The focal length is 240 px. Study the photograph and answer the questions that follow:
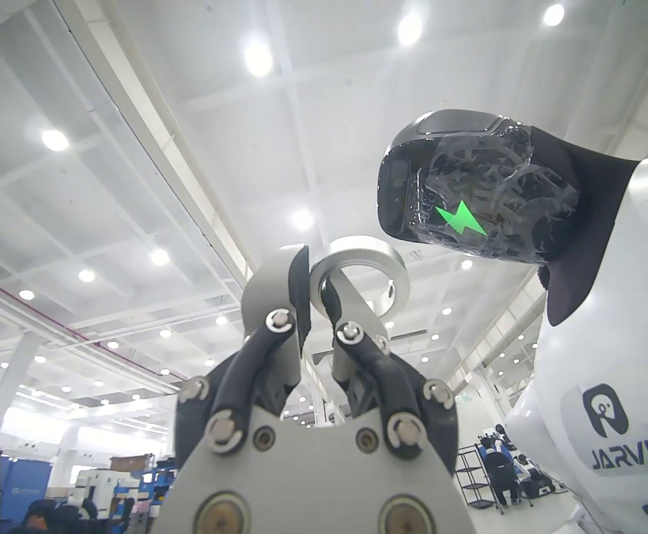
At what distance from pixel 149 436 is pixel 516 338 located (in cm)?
1438.6

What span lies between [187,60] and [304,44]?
2.34 m

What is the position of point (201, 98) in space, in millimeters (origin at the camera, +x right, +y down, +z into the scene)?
(-2411, -3654, 4952)

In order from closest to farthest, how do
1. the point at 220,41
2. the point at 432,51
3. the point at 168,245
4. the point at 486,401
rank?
the point at 220,41
the point at 432,51
the point at 168,245
the point at 486,401

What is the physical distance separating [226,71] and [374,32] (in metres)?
3.14

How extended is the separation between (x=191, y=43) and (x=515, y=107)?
25.436 feet

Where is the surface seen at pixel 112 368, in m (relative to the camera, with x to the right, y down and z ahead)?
(-7.678, 3.725, 8.748)

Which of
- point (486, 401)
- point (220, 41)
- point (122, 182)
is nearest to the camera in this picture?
point (220, 41)

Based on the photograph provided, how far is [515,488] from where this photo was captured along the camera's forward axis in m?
4.15

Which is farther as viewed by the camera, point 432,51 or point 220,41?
point 432,51

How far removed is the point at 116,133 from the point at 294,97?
3860 mm

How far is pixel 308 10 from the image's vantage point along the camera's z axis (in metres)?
4.32

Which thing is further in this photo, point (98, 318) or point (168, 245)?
point (98, 318)

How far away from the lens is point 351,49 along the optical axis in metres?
4.86

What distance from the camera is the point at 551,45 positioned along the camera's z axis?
4813 millimetres

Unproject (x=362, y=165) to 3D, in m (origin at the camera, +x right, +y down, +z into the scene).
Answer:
(1.328, -2.911, 6.676)

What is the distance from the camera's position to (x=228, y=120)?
17.532 ft

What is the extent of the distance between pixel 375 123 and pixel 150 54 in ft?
16.37

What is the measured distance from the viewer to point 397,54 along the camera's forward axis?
16.349 feet

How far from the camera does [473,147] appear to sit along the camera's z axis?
0.24m

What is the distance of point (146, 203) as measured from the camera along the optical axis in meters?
6.09

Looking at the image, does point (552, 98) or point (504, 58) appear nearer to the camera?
point (504, 58)

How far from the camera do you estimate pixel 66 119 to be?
15.016 feet
